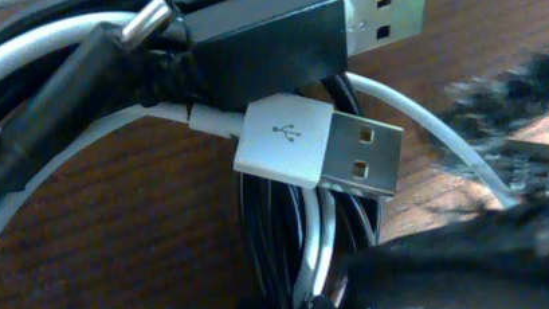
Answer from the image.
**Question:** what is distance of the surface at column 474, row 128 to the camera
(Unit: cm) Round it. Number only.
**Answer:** 10

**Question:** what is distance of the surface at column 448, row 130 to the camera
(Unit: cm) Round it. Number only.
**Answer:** 9

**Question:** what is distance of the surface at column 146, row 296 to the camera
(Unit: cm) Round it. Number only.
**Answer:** 9

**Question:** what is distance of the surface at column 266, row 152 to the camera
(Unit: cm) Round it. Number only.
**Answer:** 7

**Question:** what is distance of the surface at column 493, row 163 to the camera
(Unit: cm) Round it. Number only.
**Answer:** 10

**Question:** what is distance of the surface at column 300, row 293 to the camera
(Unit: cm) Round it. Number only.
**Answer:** 9

